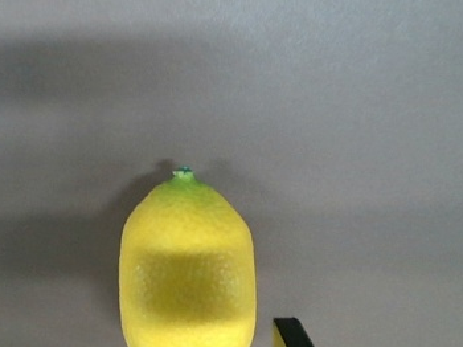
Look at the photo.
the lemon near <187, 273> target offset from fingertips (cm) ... 2.3 to the right; 0.6 up; 2.9 forward
